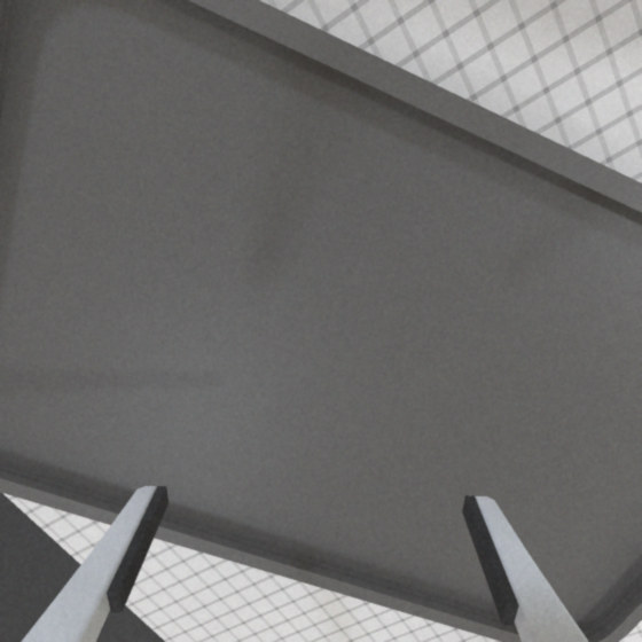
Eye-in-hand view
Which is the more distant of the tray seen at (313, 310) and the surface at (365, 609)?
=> Out of the tray seen at (313, 310) and the surface at (365, 609), the one further from the camera is the surface at (365, 609).
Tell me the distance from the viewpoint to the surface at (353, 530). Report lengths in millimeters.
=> Measured from the camera, the surface at (353, 530) is 191 millimeters away.
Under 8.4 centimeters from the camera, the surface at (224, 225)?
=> no
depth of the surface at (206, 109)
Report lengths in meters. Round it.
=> The depth of the surface at (206, 109) is 0.13 meters.
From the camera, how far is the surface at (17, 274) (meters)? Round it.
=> The depth of the surface at (17, 274) is 0.15 meters.
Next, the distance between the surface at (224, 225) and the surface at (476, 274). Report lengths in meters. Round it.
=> distance from the surface at (224, 225) to the surface at (476, 274) is roughly 0.08 meters
